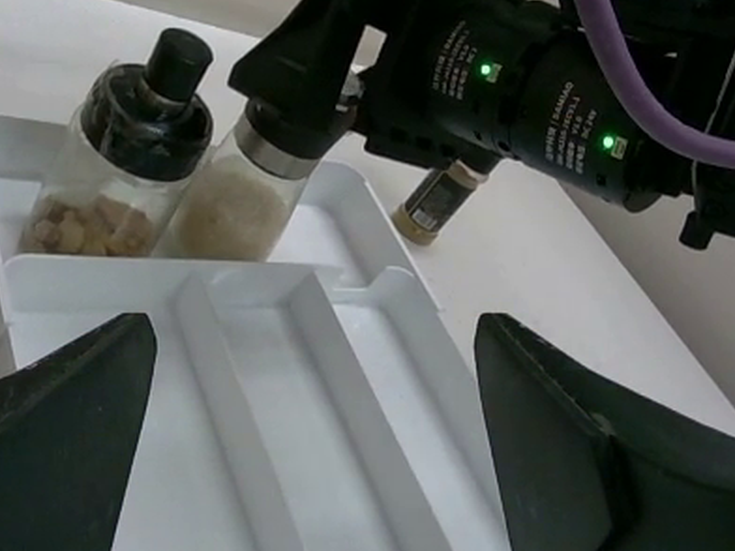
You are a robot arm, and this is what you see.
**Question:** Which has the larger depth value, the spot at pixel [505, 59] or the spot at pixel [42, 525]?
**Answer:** The spot at pixel [505, 59]

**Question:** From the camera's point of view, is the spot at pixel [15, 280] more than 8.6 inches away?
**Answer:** Yes

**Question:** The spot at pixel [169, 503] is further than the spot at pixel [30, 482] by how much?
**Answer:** Around 9.2 inches

